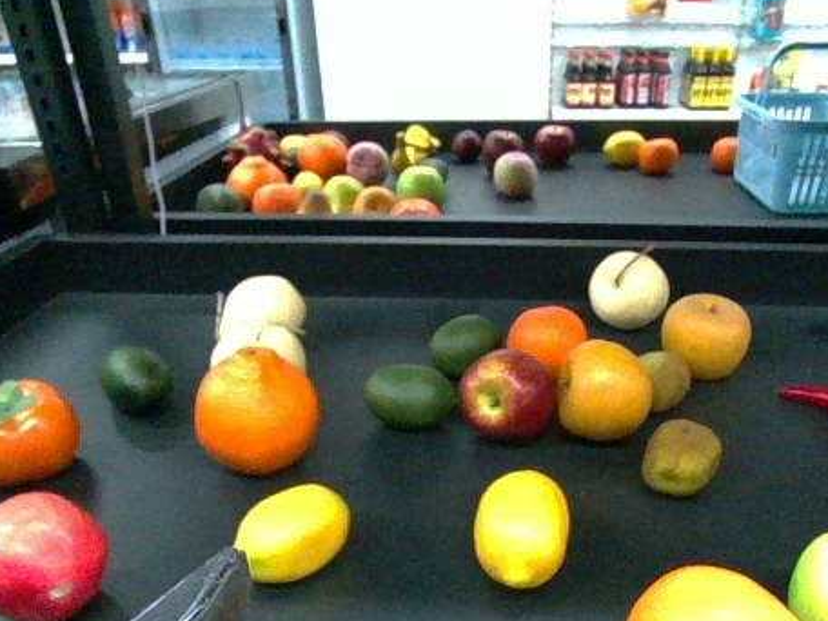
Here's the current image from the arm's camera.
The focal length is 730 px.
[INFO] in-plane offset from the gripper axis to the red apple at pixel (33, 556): left 27.7 cm / down 21.9 cm
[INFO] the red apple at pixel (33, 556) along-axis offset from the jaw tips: 25.3 cm
